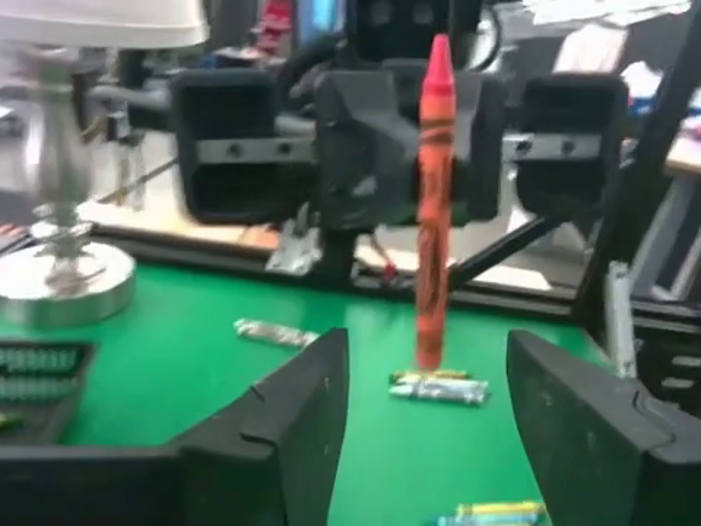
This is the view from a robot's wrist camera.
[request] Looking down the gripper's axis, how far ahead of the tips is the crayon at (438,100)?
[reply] 30 millimeters
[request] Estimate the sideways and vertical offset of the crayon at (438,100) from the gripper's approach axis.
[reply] 3 millimeters to the right, then 54 millimeters up
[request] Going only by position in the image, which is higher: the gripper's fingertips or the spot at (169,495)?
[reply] the gripper's fingertips
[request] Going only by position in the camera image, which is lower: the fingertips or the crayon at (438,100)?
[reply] the fingertips
